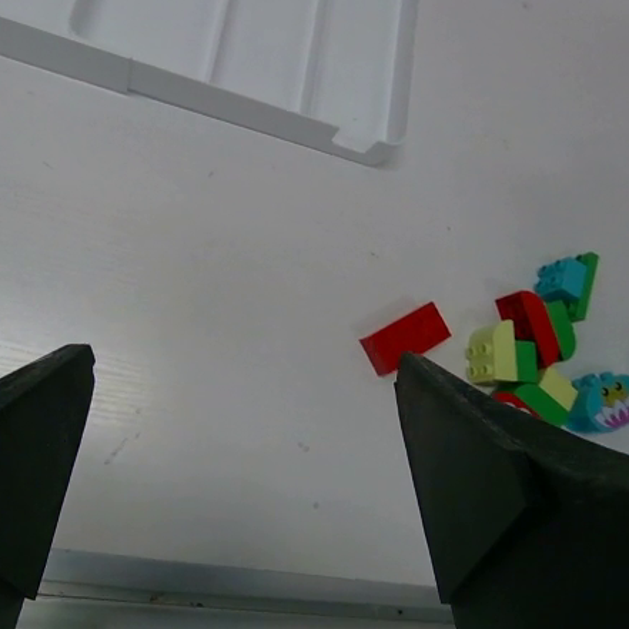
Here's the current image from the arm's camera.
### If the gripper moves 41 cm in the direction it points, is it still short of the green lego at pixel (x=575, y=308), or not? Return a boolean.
False

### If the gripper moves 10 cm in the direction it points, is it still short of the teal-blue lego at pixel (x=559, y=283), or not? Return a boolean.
True

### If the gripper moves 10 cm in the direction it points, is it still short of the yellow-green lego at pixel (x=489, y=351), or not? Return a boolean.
True

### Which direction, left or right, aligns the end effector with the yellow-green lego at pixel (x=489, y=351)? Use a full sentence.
In this image, the yellow-green lego at pixel (x=489, y=351) sits on the gripper's right.

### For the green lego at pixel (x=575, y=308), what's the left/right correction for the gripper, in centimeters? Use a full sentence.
In the left-right direction, the green lego at pixel (x=575, y=308) is displaced from the claw by 25.9 cm right.

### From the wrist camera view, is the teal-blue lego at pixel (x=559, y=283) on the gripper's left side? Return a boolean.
False

